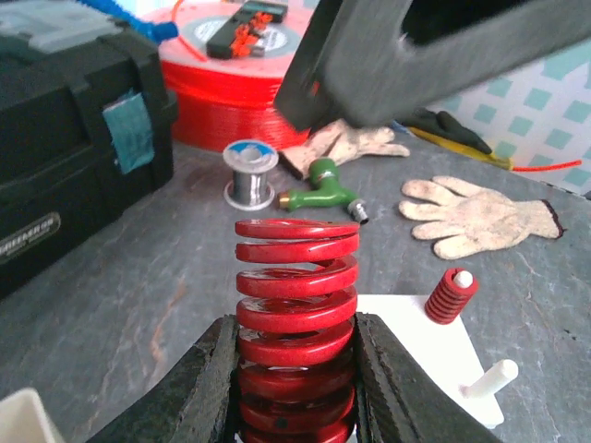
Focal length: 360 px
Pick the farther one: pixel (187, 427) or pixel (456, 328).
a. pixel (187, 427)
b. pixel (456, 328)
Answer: b. pixel (456, 328)
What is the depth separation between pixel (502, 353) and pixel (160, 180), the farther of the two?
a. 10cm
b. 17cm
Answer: a. 10cm
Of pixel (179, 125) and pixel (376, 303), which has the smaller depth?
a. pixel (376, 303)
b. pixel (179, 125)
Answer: a. pixel (376, 303)
